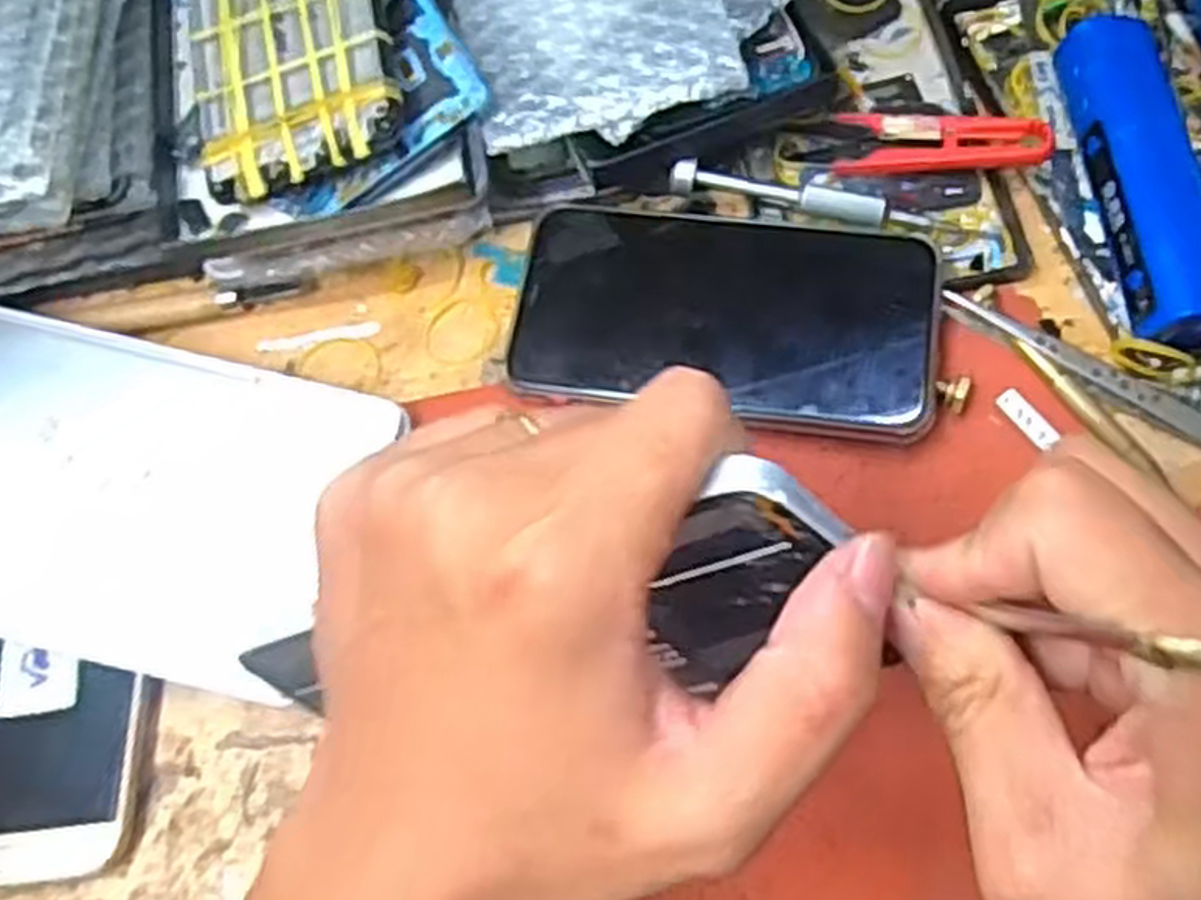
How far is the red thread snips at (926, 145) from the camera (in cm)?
43.1
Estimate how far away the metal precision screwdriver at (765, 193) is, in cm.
41.5
